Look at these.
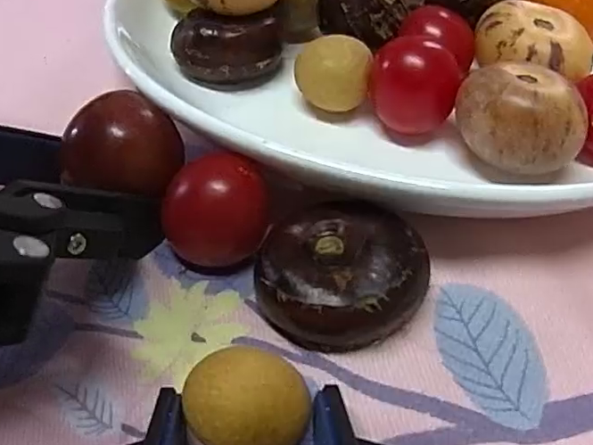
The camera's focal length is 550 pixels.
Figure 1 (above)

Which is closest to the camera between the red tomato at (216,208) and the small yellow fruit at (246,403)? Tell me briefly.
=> Looks like the small yellow fruit.
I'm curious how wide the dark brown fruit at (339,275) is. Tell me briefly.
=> Looks like 4.3 centimetres.
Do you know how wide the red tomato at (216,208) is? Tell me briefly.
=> 2.9 centimetres wide.
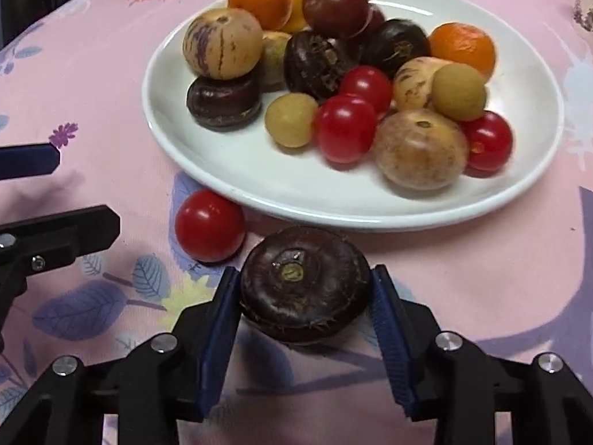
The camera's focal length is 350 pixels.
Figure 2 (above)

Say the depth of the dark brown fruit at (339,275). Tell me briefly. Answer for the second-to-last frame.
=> Roughly 12.8 centimetres from the viewpoint.
